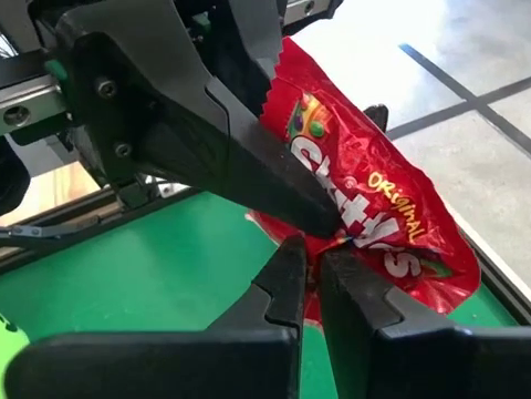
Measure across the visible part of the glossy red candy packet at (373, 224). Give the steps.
Actual span: about 7.6 cm
Endpoints: (263, 110), (454, 308)
Span in the image = sqrt((454 - 263)^2 + (308 - 110)^2) = 275 px
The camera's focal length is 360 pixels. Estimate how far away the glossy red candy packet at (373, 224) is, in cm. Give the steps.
Distance from the camera = focal length * actual span / span in the image = 360 * 7.6 / 275 = 9.9 cm
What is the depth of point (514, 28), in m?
2.226
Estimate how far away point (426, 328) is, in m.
0.058
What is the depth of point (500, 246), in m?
1.340
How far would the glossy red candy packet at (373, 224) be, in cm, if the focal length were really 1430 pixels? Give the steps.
Distance from the camera = focal length * actual span / span in the image = 1430 * 7.6 / 275 = 39.5 cm
